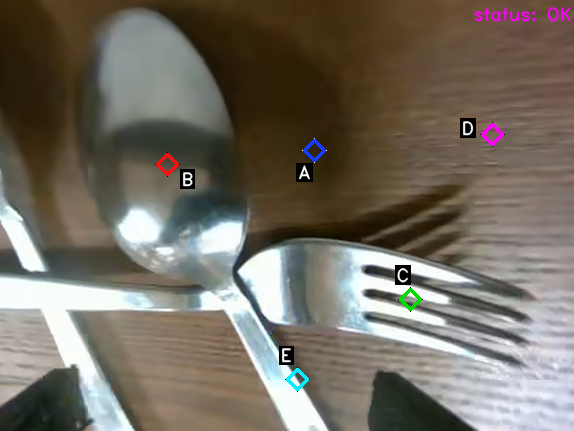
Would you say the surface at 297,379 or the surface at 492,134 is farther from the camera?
the surface at 297,379
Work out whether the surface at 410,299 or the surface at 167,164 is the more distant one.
the surface at 410,299
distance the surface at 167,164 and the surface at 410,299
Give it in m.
0.071 m
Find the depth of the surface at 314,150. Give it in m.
0.114 m
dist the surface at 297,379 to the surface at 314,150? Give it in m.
0.069 m
